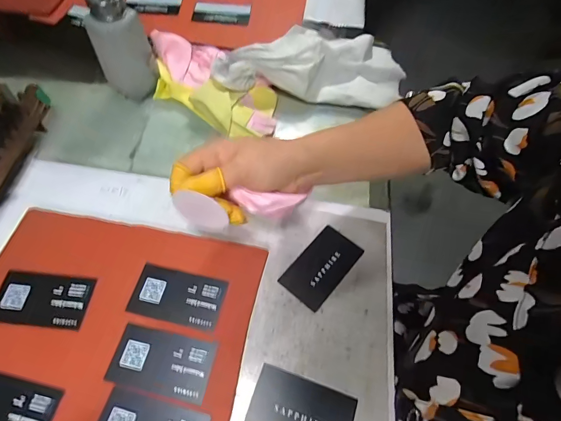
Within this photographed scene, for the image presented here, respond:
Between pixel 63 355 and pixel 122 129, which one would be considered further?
pixel 122 129

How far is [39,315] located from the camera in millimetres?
318

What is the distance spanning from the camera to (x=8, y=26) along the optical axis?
21.64 inches

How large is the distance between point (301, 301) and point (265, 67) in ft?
1.002

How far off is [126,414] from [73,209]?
22.5cm

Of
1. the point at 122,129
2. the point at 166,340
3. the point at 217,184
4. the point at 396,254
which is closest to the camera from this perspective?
the point at 217,184

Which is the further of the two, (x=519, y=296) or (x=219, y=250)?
(x=219, y=250)

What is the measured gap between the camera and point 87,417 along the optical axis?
0.925ft

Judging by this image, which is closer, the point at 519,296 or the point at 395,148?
the point at 519,296

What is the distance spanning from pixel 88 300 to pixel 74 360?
0.173 feet

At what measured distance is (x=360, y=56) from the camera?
1.637 ft

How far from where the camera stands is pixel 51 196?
394 mm

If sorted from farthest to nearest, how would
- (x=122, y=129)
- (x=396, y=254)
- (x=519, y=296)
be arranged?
(x=396, y=254)
(x=122, y=129)
(x=519, y=296)

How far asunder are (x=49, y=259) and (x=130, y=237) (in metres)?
0.080

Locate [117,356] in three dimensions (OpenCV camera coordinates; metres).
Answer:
(-0.144, 0.130, 0.305)

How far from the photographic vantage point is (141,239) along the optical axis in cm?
36.1

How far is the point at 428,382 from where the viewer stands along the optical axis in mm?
219

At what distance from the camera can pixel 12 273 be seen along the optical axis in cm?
33.8

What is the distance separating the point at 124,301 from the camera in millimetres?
329

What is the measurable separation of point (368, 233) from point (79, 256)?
1.002ft

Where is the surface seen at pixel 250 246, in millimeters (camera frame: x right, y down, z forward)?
(-32, 38, 366)

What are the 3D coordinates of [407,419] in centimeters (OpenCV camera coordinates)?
(8.0, 13.3, 21.8)

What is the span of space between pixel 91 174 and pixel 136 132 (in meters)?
0.084
